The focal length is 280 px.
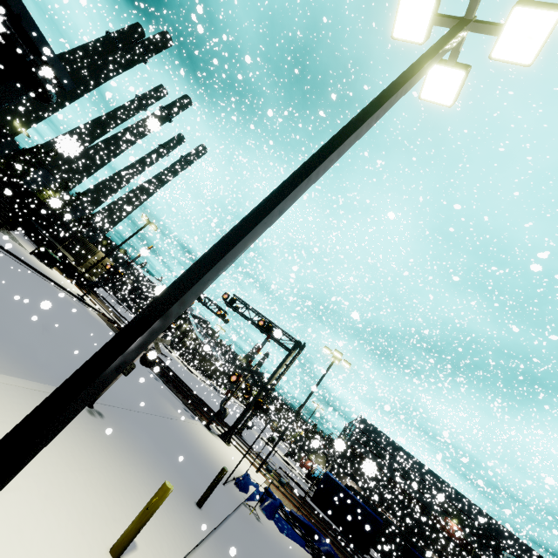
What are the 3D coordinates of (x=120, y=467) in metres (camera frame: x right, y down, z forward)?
(-3.84, 4.58, 6.77)

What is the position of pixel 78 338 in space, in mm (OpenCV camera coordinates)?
(-10433, 3114, 14547)

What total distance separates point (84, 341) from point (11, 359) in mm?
7762

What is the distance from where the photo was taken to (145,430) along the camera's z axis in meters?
10.0

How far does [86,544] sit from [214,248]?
5.28 metres

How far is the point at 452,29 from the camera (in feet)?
14.6

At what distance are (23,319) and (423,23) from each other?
1526cm

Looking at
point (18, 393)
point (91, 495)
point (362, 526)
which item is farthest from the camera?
point (362, 526)

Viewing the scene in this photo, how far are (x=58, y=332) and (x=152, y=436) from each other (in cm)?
707

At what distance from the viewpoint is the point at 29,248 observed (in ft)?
88.3

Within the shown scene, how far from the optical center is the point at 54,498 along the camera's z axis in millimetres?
4555

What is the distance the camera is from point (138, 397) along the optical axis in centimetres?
1382

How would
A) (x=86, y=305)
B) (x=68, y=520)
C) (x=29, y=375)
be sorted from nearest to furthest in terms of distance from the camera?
(x=68, y=520) < (x=29, y=375) < (x=86, y=305)

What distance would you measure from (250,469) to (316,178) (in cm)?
2032

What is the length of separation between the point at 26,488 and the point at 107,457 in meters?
2.67

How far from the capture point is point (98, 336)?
61.3 feet

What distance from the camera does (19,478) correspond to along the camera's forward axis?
4375mm

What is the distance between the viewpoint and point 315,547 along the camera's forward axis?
45.4ft

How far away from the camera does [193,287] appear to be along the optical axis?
2324 millimetres

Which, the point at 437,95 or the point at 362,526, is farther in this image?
the point at 362,526

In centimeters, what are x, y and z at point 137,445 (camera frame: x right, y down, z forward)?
(-430, 507, 847)

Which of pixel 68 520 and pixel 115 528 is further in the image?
pixel 115 528

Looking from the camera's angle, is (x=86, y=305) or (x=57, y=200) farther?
(x=86, y=305)
